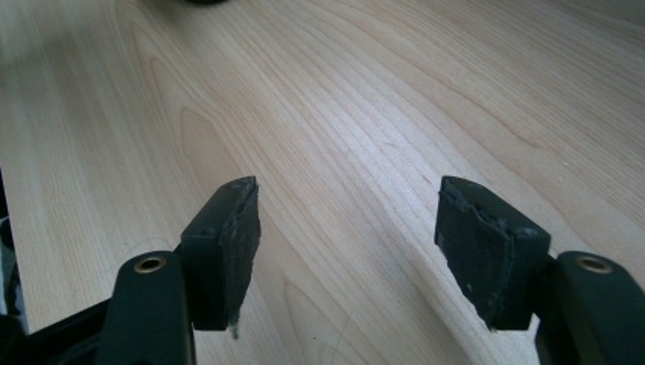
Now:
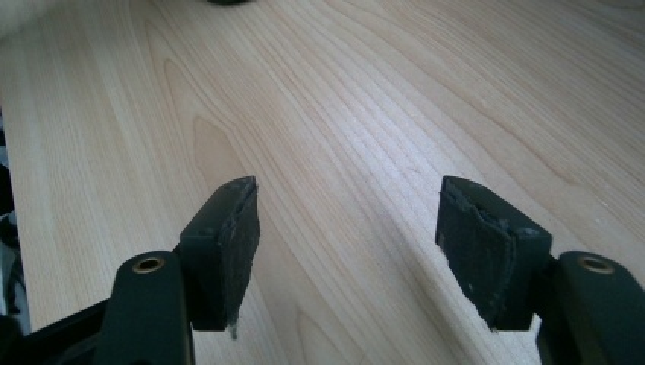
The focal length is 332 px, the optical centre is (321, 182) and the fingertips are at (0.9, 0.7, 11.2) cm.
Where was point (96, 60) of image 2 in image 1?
[84, 62]
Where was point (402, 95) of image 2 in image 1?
[376, 76]
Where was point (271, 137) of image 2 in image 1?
[255, 123]
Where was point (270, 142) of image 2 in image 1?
[254, 128]
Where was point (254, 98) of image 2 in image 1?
[238, 88]
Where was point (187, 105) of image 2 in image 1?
[174, 98]
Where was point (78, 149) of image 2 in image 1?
[68, 146]
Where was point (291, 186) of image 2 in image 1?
[279, 171]
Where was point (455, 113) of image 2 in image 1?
[427, 91]
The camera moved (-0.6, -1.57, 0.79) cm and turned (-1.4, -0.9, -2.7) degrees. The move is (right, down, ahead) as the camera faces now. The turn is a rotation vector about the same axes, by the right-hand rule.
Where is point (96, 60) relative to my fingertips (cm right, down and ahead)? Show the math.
Match in image 1: (84, 62)
Lens distortion: small
Corrected for the turn = (84, 62) rotated by (1.4, 0.9, 2.7) degrees = (96, 43)
Shift in y = 43 − 60 = -17 px
Pixels from centre = 43 − 182 = -139 px
Depth = (focal length × move down − pixels from centre × move ahead) ÷ shift = (332 × (-1.57) − (-139) × 0.79) ÷ (-17) = (-521.24 − (-109.81)) ÷ (-17) = -411.43 ÷ (-17) = 24.2 cm
Right of the camera ≈ -16.6 cm
Down from the camera ≈ -9.0 cm
From the fingertips = (right, down, depth) − fingertips = (-16.6, -9.0, 24.2) − (0.9, 0.7, 11.2) = (-17.5, -9.7, 13.0) cm
Between the fingers? no
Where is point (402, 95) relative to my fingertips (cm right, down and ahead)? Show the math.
Match in image 1: (376, 76)
Lens distortion: small
Corrected for the turn = (376, 76) rotated by (1.4, 0.9, 2.7) degrees = (387, 70)
Shift in y = 70 − 95 = -25 px
Pixels from centre = 70 − 182 = -112 px
Depth = (focal length × move down − pixels from centre × move ahead) ÷ shift = (332 × (-1.57) − (-112) × 0.79) ÷ (-25) = (-521.24 − (-88.48)) ÷ (-25) = -432.76 ÷ (-25) = 17.3 cm
Right of the camera = (x − centre x) × depth ÷ focal length = (402 − 321) × 17.3 ÷ 332 = 4.2 cm
Down from the camera = (y − centre y) × depth ÷ focal length = (95 − 182) × 17.3 ÷ 332 = -4.5 cm
From the fingertips = (right, down, depth) − fingertips = (4.2, -4.5, 17.3) − (0.9, 0.7, 11.2) = (3.3, -5.2, 6.1) cm
Between the fingers? no
